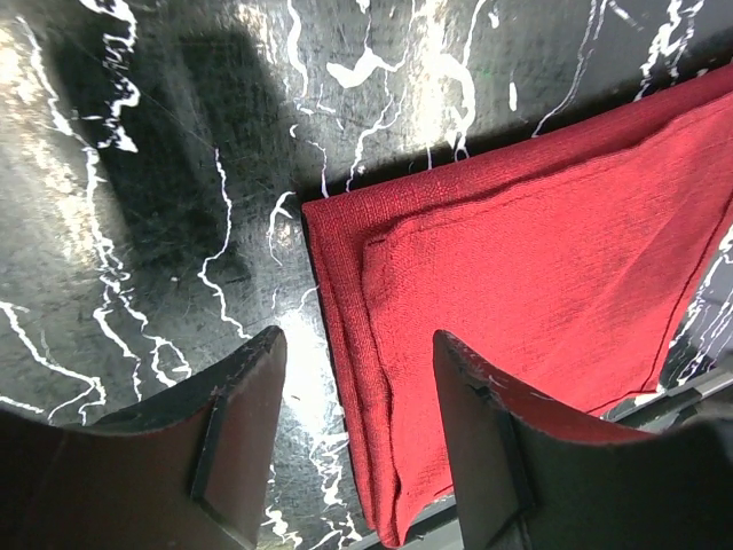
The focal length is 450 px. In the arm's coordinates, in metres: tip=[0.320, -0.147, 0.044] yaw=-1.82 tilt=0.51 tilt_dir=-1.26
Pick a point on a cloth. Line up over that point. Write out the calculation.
Cloth: at (556, 249)
Where the gripper would land: (339, 303)
Offset right in the image ≈ 0.103 m
Offset up in the image ≈ 0.000 m
Image right, in the arm's axes = (cos(yaw), sin(yaw)) = (cos(-1.82), sin(-1.82)) = (-0.247, -0.969)
Image up, in the arm's axes = (-sin(yaw), cos(yaw)) = (0.969, -0.247)
Move = offset right × image right + offset up × image up = 0.103 × (-0.247, -0.969) + 0.000 × (0.969, -0.247) = (-0.025, -0.100) m
New position = tip + move = (0.320, -0.147) + (-0.025, -0.100) = (0.295, -0.247) m
Length of the move = √((-0.025)² + (-0.100)²) = 0.103 m
Lined up already (within 0.02 m)? 0.103 ≥ 0.02, so no
